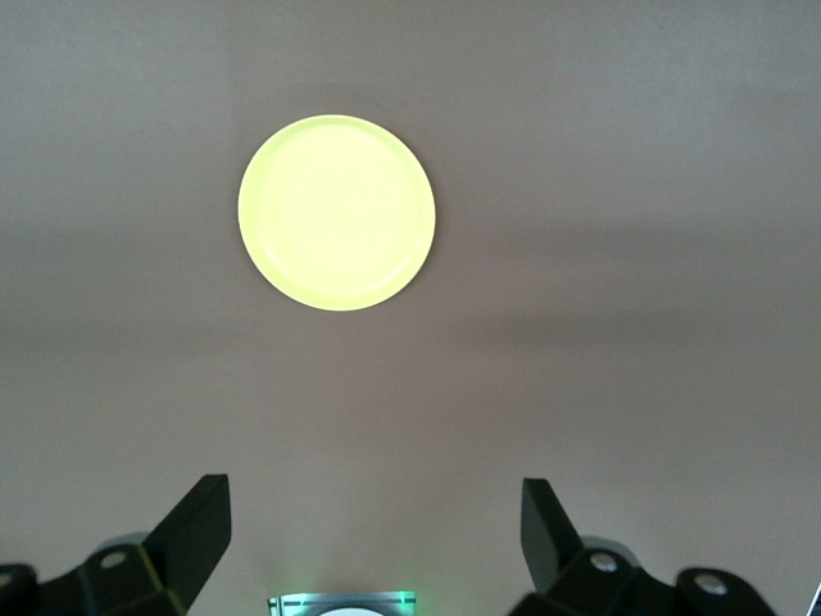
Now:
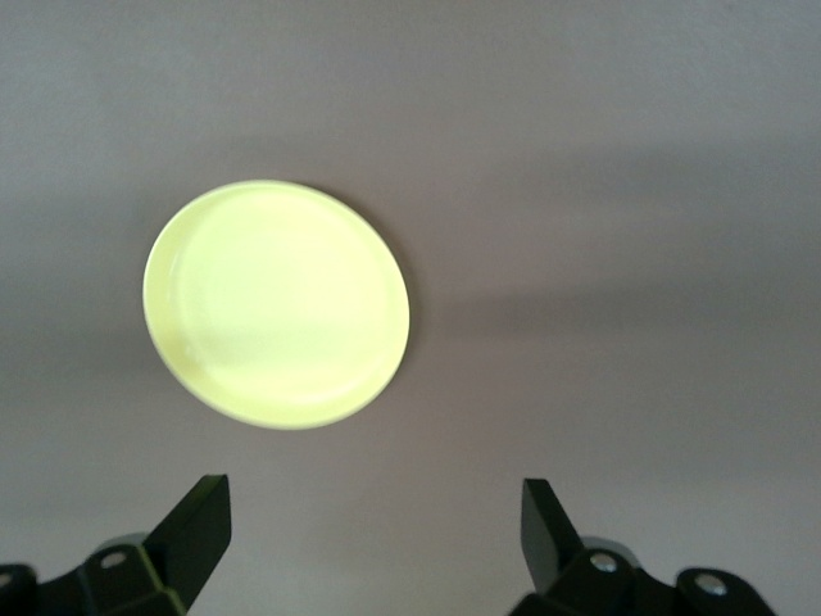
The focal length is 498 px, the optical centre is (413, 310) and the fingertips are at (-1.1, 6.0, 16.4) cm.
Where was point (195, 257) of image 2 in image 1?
[280, 167]
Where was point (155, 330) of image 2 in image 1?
[242, 219]
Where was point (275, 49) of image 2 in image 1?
[358, 24]
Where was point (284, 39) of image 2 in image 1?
[366, 17]
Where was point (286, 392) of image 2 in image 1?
[328, 281]
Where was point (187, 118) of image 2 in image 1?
[288, 66]
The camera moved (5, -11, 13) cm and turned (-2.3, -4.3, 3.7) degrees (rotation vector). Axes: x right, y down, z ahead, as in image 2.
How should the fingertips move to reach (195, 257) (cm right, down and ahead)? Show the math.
Same point in image 1: (280, 167)
Lens distortion: small
Without the rotation = (280, 167) rotated by (2.3, 4.3, -3.7) degrees = (308, 156)
Disparity in x = 308 - 195 = 113 px
Pixels from centre = 308 - 413 = -105 px
Depth = (focal length × move right - pixels from centre × move ahead) / disparity = (498 × 5 - (-105) × 13) / 113 = (2490 - (-1365)) / 113 = 3855 / 113 = 34.1 cm
Right of the camera = (x - centre x) × depth / focal length = (195 - 413) × 34.1 / 498 = -14.9 cm
Down from the camera = (y - centre y) × depth / focal length = (257 - 310) × 34.1 / 498 = -3.6 cm
Offset = (right, down, depth) - fingertips = (-14.9, -3.6, 34.1) - (-1.1, 6.0, 16.4) = (-13.8, -9.6, 17.7) cm
Between the fingers? no
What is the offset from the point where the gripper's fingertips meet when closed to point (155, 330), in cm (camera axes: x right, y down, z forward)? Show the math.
Same point in image 1: (242, 219)
Lens distortion: small
Without the rotation = (242, 219) rotated by (2.3, 4.3, -3.7) degrees = (276, 210)
Disparity in x = 276 - 155 = 121 px
Pixels from centre = 276 - 413 = -137 px
Depth = (focal length × move right - pixels from centre × move ahead) / disparity = (498 × 5 - (-137) × 13) / 121 = (2490 - (-1781)) / 121 = 4271 / 121 = 35.3 cm
Right of the camera = (x - centre x) × depth / focal length = (155 - 413) × 35.3 / 498 = -18.3 cm
Down from the camera = (y - centre y) × depth / focal length = (330 - 310) × 35.3 / 498 = 1.4 cm
Offset = (right, down, depth) - fingertips = (-18.3, 1.4, 35.3) - (-1.1, 6.0, 16.4) = (-17.2, -4.6, 18.9) cm
Between the fingers? no
